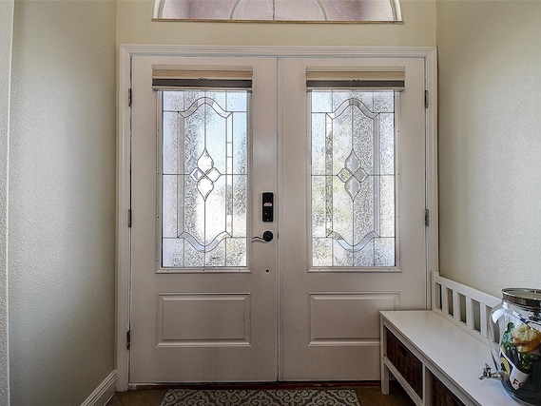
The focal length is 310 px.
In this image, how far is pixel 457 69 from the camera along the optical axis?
1754 mm

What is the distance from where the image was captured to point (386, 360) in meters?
1.84

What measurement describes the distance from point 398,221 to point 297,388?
1.23 meters

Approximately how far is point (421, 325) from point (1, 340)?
186cm

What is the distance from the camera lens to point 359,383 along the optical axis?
1936 millimetres

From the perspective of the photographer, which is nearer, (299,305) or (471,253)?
(471,253)

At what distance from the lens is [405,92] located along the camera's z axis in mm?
1948

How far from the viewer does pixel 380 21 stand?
1.95 meters

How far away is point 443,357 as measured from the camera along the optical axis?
1.34 metres

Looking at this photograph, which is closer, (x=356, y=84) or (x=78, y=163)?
(x=78, y=163)

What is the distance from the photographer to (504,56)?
141 centimetres

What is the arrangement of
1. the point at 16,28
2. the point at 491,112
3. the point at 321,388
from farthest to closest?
the point at 321,388 > the point at 491,112 > the point at 16,28

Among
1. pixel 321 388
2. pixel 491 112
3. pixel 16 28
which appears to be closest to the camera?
pixel 16 28

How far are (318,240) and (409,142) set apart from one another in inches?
33.7

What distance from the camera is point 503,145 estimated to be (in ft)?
4.65

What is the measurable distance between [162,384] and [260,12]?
246 centimetres

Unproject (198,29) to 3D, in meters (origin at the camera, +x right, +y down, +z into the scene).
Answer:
(-0.46, -1.10, 1.94)

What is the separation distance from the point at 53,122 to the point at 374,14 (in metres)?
1.97

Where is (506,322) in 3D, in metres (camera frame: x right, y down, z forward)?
(0.86, 0.44, 1.11)

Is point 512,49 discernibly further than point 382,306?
No

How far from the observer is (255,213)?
1.94m

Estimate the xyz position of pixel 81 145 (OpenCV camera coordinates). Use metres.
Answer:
(-0.99, -0.30, 1.61)

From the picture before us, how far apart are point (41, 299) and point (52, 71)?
1.02 m
